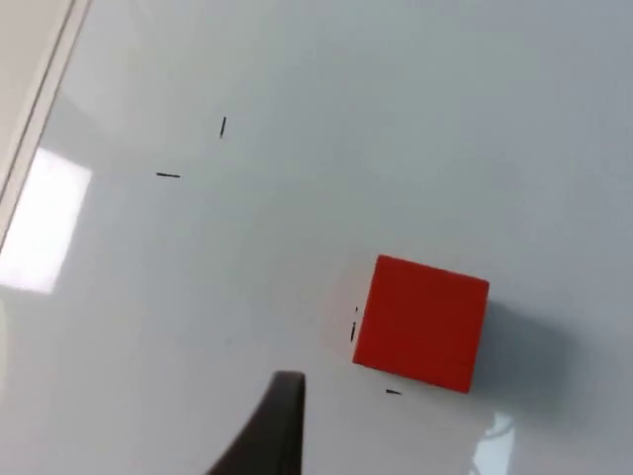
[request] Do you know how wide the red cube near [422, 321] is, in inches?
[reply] 1.9 in.
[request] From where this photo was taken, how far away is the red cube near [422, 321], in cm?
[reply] 25.8 cm.
